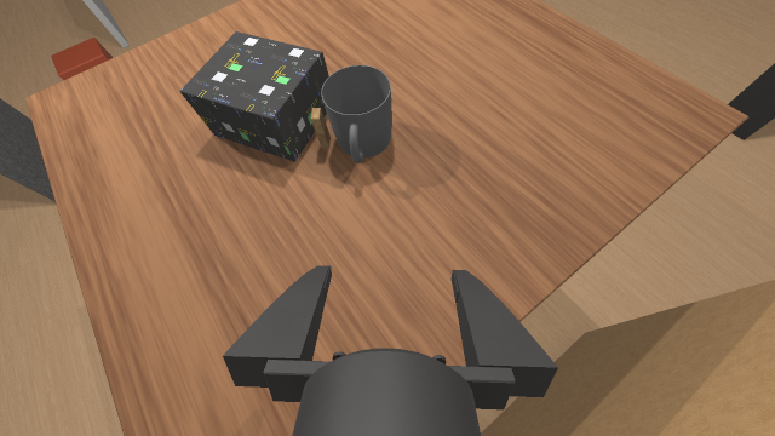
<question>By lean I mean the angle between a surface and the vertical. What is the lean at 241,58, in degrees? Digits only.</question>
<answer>90</answer>
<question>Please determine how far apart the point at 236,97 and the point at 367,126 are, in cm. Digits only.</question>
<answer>16.3</answer>
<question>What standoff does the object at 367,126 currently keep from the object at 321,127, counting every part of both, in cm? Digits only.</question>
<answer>0.8</answer>
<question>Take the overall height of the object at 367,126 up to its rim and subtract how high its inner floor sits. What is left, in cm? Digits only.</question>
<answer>7.5</answer>
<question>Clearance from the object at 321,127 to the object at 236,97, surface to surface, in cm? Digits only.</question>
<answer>1.6</answer>
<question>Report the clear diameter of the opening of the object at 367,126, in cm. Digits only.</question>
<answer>8.1</answer>
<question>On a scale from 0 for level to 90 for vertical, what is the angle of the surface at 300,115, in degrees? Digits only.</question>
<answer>90</answer>
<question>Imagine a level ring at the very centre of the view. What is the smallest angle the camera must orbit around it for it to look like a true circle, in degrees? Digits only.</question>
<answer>27</answer>
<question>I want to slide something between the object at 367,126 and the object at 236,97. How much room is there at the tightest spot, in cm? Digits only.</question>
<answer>3.0</answer>
